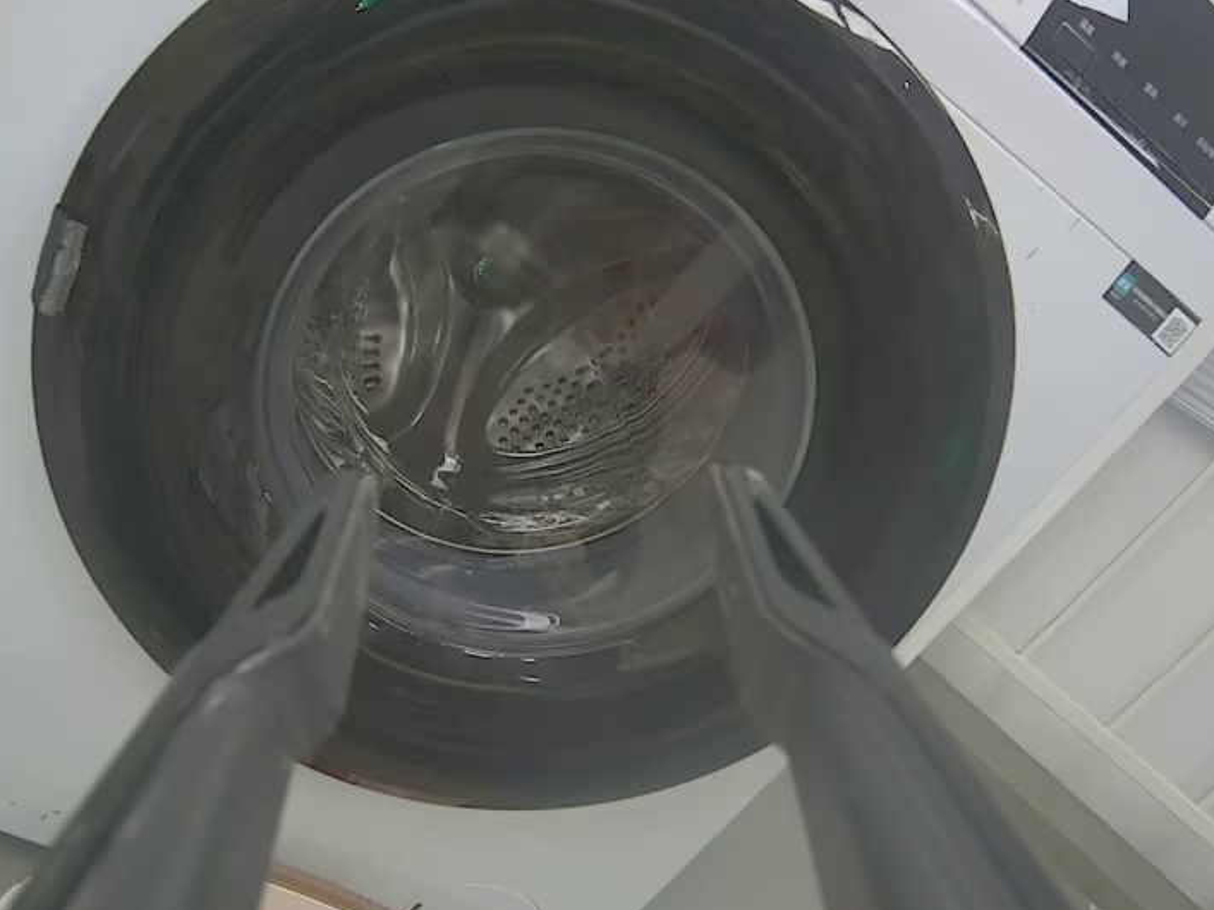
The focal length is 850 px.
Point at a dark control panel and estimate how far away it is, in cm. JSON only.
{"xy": [1154, 71], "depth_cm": 42.4}
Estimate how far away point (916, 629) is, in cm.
53.9
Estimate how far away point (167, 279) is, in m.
0.397
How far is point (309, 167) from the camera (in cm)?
39.2
